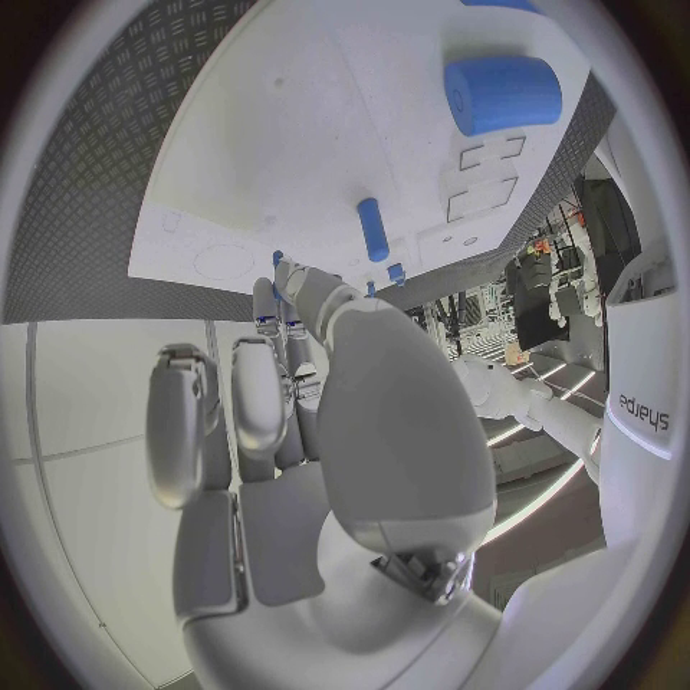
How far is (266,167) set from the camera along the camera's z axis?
0.09 meters

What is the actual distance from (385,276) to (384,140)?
0.22 metres

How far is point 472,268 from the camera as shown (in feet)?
1.19

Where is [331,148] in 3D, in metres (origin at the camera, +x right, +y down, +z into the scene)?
(-0.004, -0.091, 0.091)

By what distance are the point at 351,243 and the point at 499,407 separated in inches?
16.57

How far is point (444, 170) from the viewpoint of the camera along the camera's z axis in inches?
4.29

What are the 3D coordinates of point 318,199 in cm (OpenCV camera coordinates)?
(-1.5, -8.6, 12.8)

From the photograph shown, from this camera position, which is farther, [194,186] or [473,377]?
[473,377]

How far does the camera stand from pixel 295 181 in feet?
0.36

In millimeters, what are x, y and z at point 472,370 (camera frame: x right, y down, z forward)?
(284, 43, 356)

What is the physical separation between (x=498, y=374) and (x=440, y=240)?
0.30 metres

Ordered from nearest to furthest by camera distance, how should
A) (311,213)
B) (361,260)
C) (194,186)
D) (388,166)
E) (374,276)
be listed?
1. (194,186)
2. (388,166)
3. (311,213)
4. (361,260)
5. (374,276)

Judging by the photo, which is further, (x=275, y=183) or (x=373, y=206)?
(x=373, y=206)

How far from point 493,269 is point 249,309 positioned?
1.907ft

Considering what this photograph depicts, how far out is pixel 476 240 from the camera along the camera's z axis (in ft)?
0.73

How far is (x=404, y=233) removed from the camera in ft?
0.63

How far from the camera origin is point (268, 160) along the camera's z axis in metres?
0.09

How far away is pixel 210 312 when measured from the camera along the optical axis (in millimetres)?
279

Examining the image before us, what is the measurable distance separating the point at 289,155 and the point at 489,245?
1.018 feet

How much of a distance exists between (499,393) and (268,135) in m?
0.50

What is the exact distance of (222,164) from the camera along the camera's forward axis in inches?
3.17

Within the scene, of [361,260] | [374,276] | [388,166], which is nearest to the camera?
[388,166]

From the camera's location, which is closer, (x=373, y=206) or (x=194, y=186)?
(x=194, y=186)
